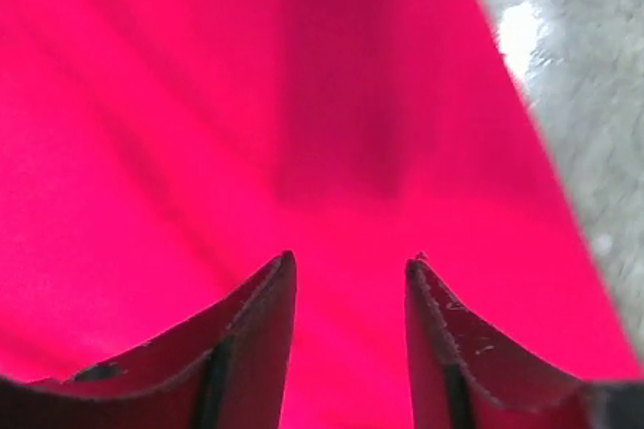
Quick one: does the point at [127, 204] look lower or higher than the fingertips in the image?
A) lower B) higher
B)
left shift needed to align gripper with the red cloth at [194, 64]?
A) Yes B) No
A)
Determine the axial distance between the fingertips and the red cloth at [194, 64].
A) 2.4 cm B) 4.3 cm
B)
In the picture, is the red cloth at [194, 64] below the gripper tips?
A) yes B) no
B)
